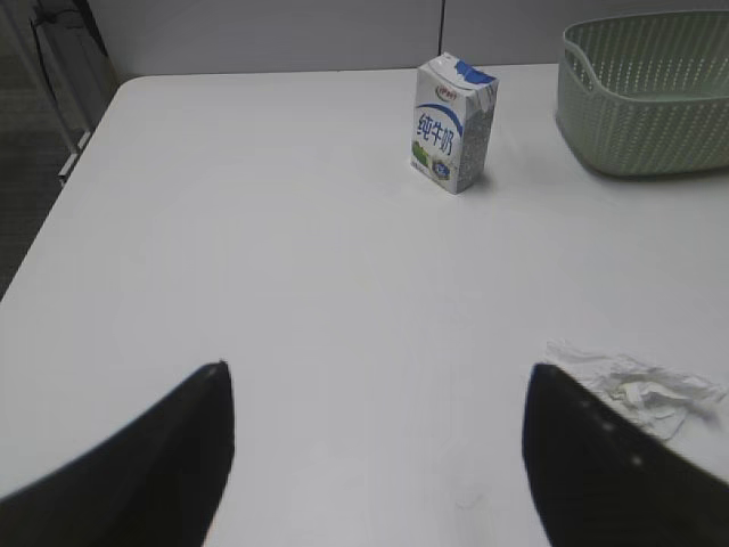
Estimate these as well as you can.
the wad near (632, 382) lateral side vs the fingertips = right
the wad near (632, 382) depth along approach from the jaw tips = 21.7cm
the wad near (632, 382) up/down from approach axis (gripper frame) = down 13.3cm
